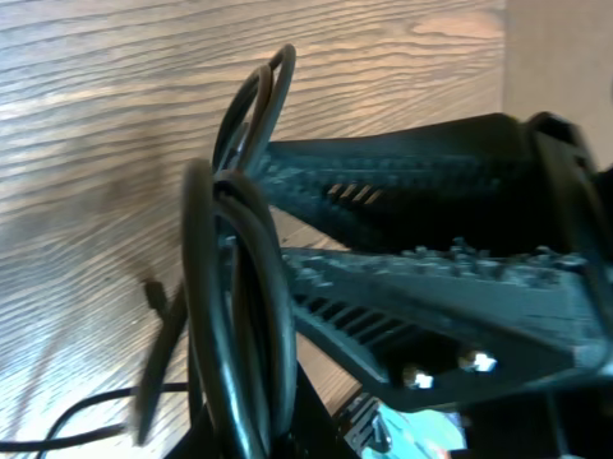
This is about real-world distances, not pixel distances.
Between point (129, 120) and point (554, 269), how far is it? About 22.0 centimeters
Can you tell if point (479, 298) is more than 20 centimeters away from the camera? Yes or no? No
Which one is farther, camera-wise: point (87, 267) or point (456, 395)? Point (87, 267)
